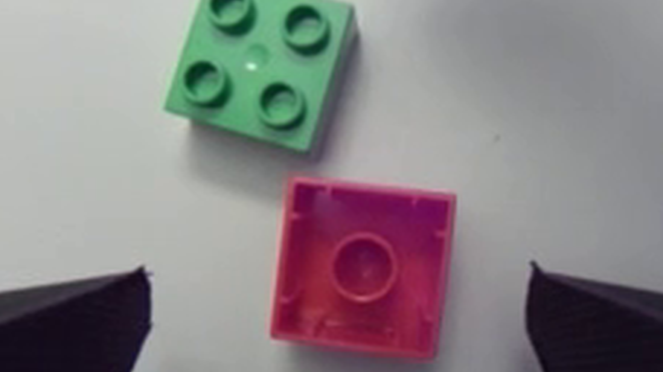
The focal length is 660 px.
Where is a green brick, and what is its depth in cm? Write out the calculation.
Position in the image: (263, 56)
Edges: (184, 37), (335, 82)
Apparent size = sqrt((335 - 184)**2 + (82 - 37)**2) = 158 px
Real size ~ 3.2 cm
Depth = focal length * real size / apparent size = 660 * 3.2 / 158 = 13.4 cm
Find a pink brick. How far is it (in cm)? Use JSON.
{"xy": [364, 260], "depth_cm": 12.4}
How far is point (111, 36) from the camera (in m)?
0.154
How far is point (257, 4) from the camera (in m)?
0.133
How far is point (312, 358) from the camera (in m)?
0.140
